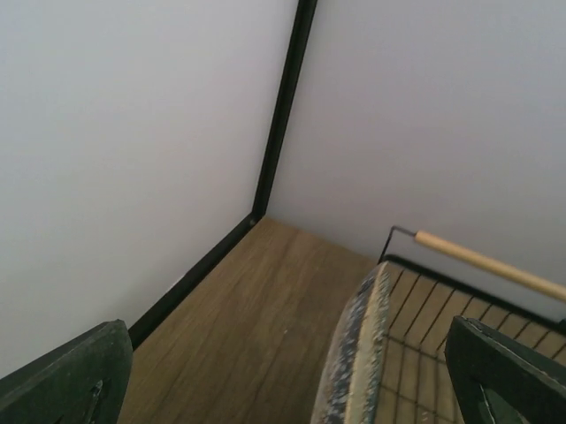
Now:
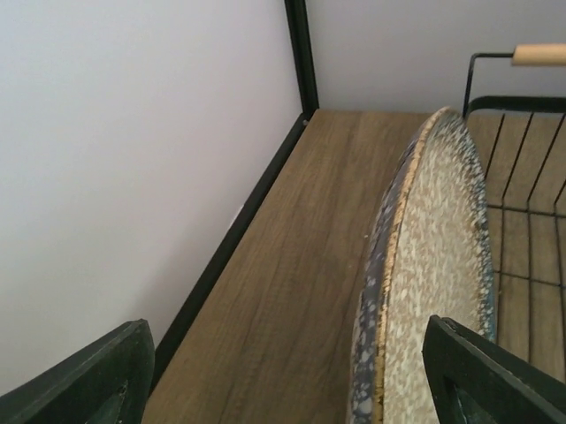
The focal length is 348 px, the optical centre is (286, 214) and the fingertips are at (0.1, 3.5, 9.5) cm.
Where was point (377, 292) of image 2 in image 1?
[354, 345]
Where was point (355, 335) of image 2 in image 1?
[333, 369]
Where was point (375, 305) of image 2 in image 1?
[353, 351]
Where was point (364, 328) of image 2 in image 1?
[344, 362]
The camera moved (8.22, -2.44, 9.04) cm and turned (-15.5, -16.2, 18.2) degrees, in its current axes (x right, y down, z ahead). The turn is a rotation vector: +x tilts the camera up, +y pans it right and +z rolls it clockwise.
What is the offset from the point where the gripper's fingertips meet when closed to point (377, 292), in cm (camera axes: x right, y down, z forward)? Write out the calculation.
Match in image 1: (354, 345)
Lens distortion: small
Without the rotation = (354, 345) rotated by (15.5, 16.2, -18.2) degrees = (483, 210)
Shift in x = 483 - 377 = 106 px
Pixels from centre = 483 - 286 = 197 px
Depth = (focal length * move right - pixels from centre * move ahead) / shift = (348 * 8.22 - 197 * 9.04) / 106 = (2860.56 - 1780.88) / 106 = 1079.68 / 106 = 10.2 cm
Right of the camera = (x - centre x) * depth / focal length = (377 - 286) * 10.2 / 348 = 2.7 cm
Down from the camera = (y - centre y) * depth / focal length = (292 - 214) * 10.2 / 348 = 2.3 cm
Offset = (right, down, depth) - fingertips = (2.7, 2.3, 10.2) - (0.1, 3.5, 9.5) = (2.6, -1.2, 0.7) cm
Would the fingertips close on that exact spot? maybe
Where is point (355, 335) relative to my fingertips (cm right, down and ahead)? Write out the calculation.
Match in image 1: (333, 369)
Lens distortion: small
Without the rotation = (333, 369) rotated by (15.5, 16.2, -18.2) degrees = (465, 238)
Shift in x = 465 - 355 = 110 px
Pixels from centre = 465 - 286 = 179 px
Depth = (focal length * move right - pixels from centre * move ahead) / shift = (348 * 8.22 - 179 * 9.04) / 110 = (2860.56 - 1618.16) / 110 = 1242.4 / 110 = 11.3 cm
Right of the camera = (x - centre x) * depth / focal length = (355 - 286) * 11.3 / 348 = 2.2 cm
Down from the camera = (y - centre y) * depth / focal length = (335 - 214) * 11.3 / 348 = 3.9 cm
Offset = (right, down, depth) - fingertips = (2.2, 3.9, 11.3) - (0.1, 3.5, 9.5) = (2.1, 0.4, 1.8) cm
Would the fingertips close on that exact spot? maybe
